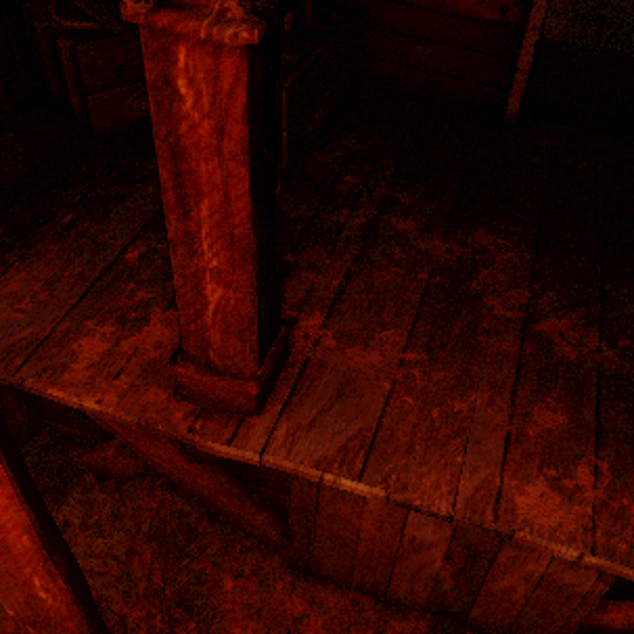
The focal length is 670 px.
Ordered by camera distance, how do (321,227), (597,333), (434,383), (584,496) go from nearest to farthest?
(584,496)
(434,383)
(597,333)
(321,227)

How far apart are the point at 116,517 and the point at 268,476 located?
30.4 inches

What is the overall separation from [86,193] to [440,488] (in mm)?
2378

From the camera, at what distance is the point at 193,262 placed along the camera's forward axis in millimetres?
2300

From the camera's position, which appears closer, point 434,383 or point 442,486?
point 442,486

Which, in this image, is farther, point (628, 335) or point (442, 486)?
point (628, 335)

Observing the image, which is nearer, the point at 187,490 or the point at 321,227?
the point at 187,490

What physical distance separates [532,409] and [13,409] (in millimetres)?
2475

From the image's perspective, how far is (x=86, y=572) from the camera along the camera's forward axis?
11.3ft

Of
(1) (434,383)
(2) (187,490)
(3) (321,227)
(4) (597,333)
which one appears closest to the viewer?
(1) (434,383)

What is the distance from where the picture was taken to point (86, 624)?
262cm

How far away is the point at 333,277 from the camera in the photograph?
10.9ft

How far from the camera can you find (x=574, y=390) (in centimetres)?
292

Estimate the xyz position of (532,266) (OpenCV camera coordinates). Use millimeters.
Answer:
(1147, -271, 3416)

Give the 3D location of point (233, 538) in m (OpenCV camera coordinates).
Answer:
(-0.37, 1.03, 3.47)

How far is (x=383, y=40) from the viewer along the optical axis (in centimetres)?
437

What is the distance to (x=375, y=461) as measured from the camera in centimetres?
269

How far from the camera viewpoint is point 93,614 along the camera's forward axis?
2798 millimetres

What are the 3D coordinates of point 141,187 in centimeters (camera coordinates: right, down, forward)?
(-93, -73, 373)

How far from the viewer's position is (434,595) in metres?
3.15

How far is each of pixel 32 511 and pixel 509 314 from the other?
2106 millimetres

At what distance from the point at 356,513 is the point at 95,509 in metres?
1.42

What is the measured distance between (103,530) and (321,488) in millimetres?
1272
